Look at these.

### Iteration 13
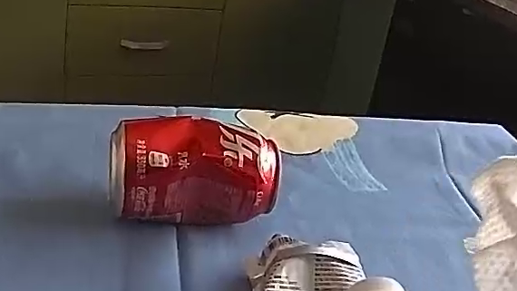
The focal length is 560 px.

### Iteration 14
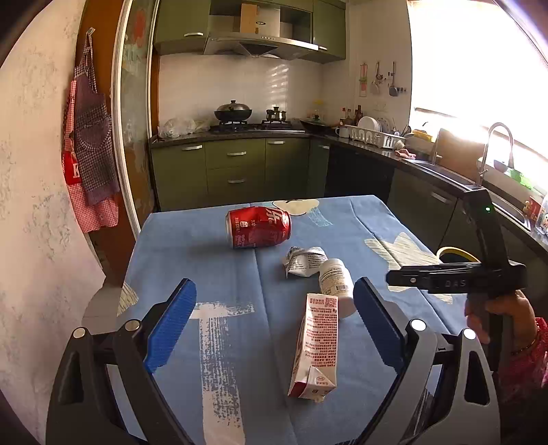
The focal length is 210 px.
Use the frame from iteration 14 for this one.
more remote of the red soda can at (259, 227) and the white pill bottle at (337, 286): the red soda can
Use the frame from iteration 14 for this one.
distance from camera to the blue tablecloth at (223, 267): 13.3 in
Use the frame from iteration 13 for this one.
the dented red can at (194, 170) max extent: 4.4 in
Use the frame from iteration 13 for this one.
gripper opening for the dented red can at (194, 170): 2.9 in
